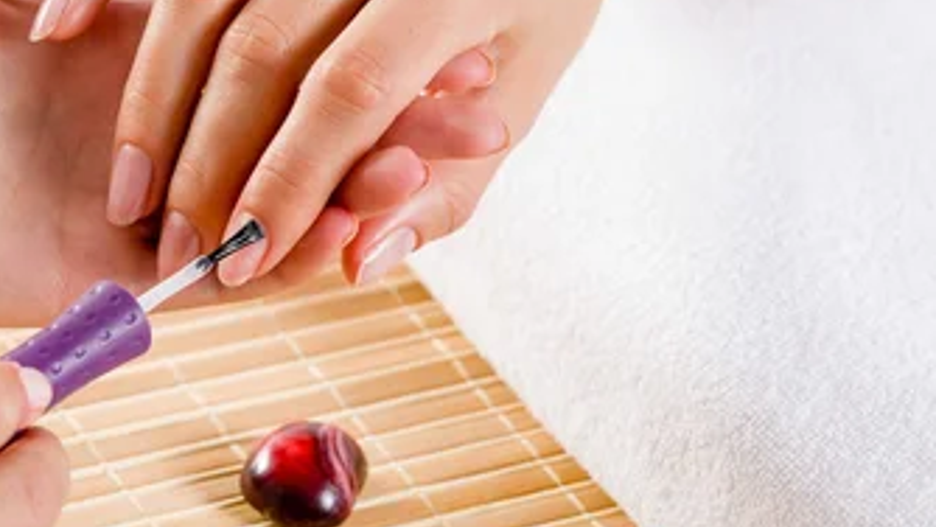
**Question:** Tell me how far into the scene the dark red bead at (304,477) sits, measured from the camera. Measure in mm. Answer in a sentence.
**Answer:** I'd say 814 mm.

